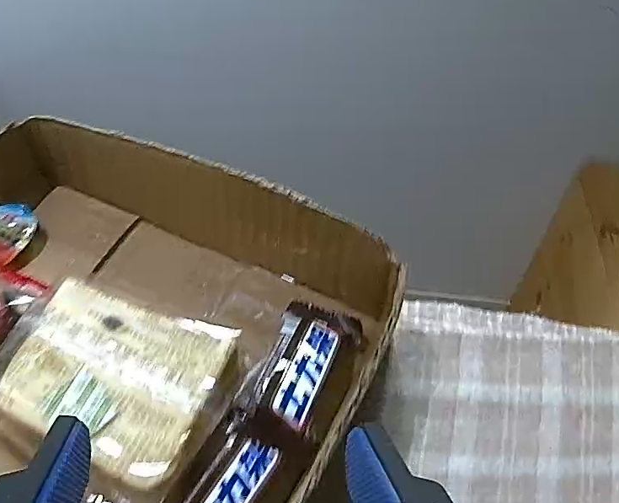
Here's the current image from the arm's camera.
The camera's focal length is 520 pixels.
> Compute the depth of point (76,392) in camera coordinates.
It's about 20.7 cm away.
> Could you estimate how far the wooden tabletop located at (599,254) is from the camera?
62.4 cm or so.
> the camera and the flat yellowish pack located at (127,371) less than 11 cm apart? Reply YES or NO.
NO.
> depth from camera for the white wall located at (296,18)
The white wall located at (296,18) sits about 57.8 cm away.
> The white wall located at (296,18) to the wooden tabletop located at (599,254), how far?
The distance is about 48.7 cm.
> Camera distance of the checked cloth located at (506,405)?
About 24.3 cm.
